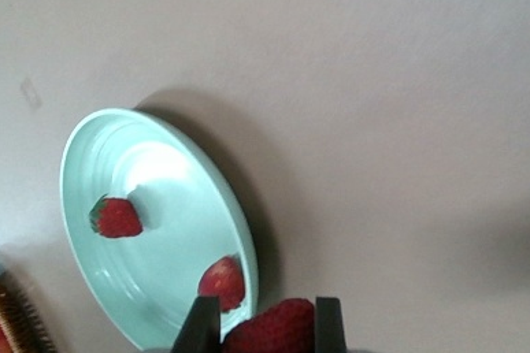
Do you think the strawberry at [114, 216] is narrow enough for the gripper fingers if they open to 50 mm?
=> yes
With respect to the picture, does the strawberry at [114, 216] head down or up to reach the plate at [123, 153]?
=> up
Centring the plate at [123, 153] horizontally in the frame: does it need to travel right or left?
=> right
